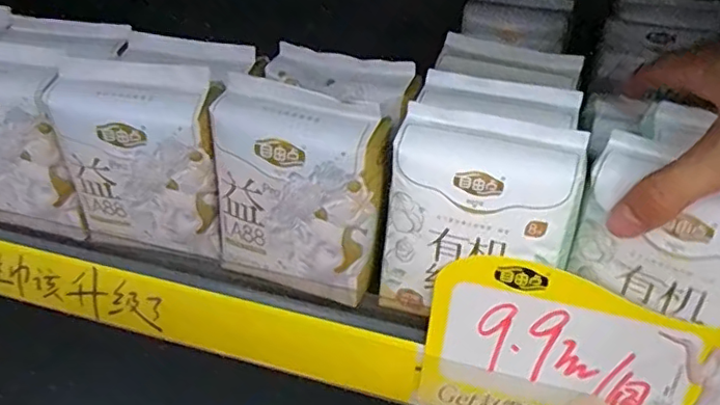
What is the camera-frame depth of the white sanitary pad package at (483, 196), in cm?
31.2
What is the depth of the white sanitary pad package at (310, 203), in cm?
33.2
